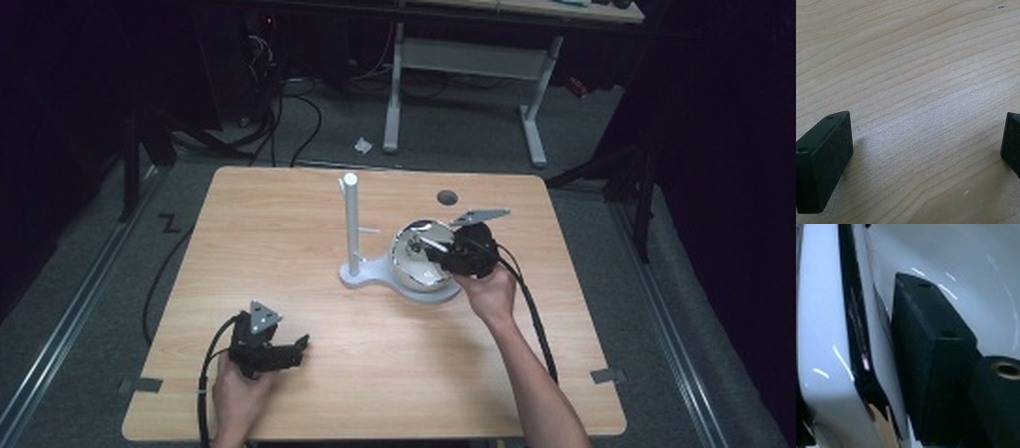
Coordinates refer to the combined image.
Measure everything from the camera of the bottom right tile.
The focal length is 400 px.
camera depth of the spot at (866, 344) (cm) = 7.7
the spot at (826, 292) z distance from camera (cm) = 8.2
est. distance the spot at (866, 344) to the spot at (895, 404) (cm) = 1.3
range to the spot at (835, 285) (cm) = 8.3
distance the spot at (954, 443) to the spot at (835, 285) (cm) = 4.0
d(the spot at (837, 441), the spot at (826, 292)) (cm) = 3.0
